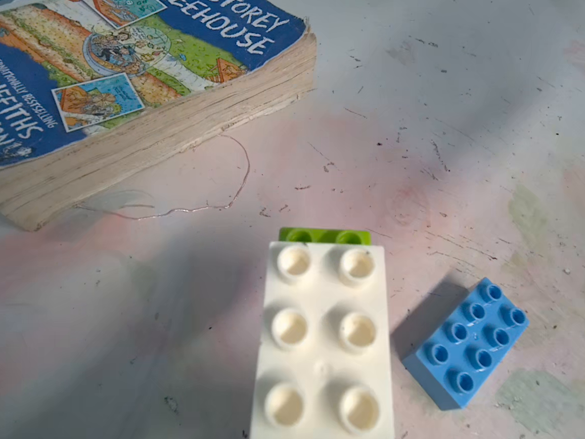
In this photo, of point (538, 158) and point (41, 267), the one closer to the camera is point (41, 267).
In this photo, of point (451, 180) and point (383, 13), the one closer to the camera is point (451, 180).
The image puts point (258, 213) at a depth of 8.2 inches.
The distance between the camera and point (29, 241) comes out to 7.5 inches.
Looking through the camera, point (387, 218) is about 8.5 inches away.
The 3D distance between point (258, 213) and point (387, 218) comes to 3.2 inches.
